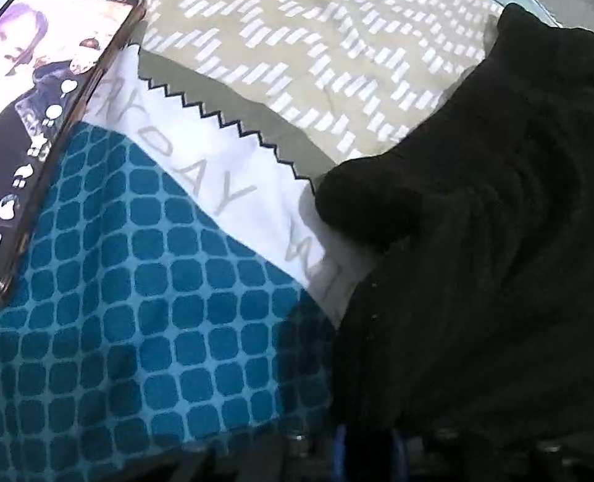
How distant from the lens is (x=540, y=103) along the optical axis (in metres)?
0.24

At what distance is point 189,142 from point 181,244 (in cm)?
4.7

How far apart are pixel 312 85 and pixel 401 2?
5.06 inches

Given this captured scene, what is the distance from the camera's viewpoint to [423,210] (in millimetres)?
181

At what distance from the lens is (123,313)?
15.5cm

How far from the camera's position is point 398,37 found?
273 mm

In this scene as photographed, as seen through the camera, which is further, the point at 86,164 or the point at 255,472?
the point at 86,164

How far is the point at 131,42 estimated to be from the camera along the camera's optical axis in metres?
0.21

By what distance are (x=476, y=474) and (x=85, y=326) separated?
13.9cm

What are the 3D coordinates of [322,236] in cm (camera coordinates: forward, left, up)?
(19.6, -1.1, 0.2)

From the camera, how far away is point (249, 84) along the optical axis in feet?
0.71

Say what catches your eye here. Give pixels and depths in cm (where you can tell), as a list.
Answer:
- black pants [534,229]: 21.6 cm
- beige patterned quilt [299,19]: 24.9 cm
- teal checked bedspread [114,352]
- phone [3,142]: 16.9 cm

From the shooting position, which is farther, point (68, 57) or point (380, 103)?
point (380, 103)

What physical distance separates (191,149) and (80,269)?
0.07 m

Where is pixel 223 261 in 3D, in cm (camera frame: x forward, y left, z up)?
(17.2, 2.8, -0.7)

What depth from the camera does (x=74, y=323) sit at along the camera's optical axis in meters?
0.15

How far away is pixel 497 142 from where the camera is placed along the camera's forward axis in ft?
0.77

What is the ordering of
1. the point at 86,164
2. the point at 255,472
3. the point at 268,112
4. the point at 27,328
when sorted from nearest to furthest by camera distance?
the point at 255,472, the point at 27,328, the point at 86,164, the point at 268,112
